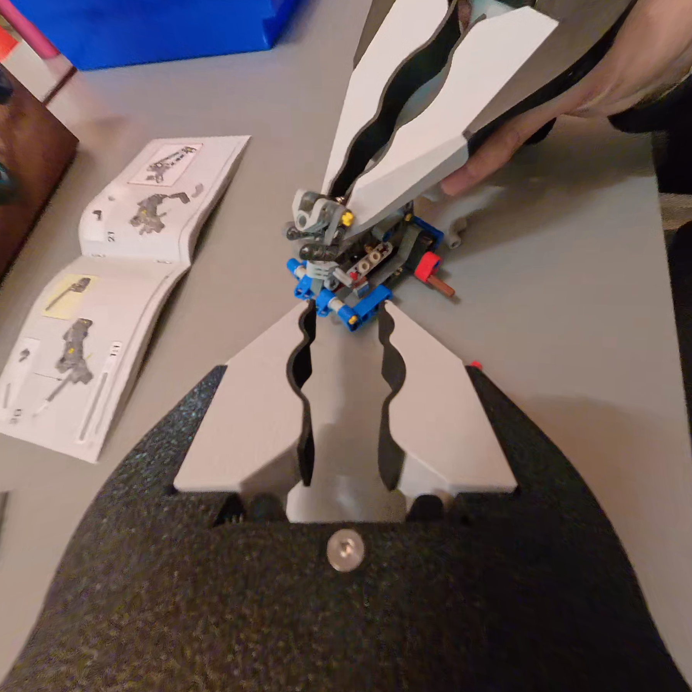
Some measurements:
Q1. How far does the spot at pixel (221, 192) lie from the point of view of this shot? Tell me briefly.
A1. From the lens, the spot at pixel (221, 192) is about 9.4 inches away.

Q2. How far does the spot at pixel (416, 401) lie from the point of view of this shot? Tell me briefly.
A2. From the lens, the spot at pixel (416, 401) is about 3.3 inches away.

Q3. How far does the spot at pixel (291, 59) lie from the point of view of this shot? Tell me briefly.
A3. From the lens, the spot at pixel (291, 59) is about 11.6 inches away.

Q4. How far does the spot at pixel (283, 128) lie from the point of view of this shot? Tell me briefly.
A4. From the lens, the spot at pixel (283, 128) is about 10.2 inches away.

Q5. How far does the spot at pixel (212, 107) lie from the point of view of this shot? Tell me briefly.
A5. From the lens, the spot at pixel (212, 107) is about 11.5 inches away.

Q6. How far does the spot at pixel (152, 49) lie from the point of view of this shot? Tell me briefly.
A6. From the lens, the spot at pixel (152, 49) is about 13.0 inches away.

